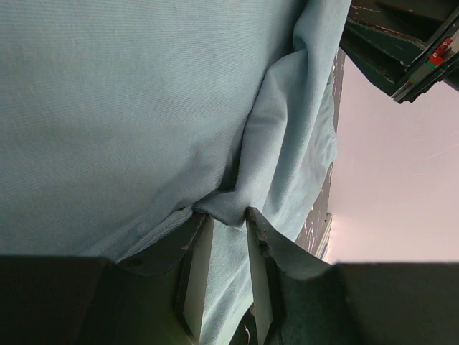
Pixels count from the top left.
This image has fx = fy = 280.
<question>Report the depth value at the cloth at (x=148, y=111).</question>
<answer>Roughly 10.6 cm.</answer>
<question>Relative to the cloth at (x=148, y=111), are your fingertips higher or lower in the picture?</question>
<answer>Lower.</answer>
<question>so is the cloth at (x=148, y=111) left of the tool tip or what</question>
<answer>yes</answer>
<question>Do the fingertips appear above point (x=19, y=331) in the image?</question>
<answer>Yes.</answer>
